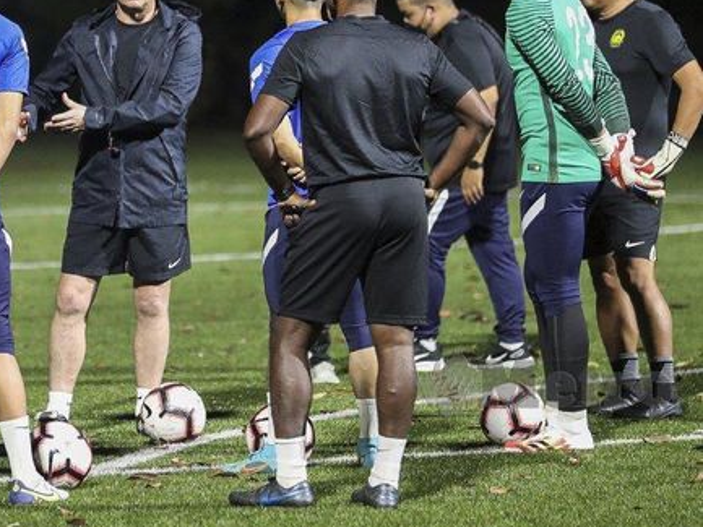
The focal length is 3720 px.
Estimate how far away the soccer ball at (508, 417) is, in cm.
1601.6
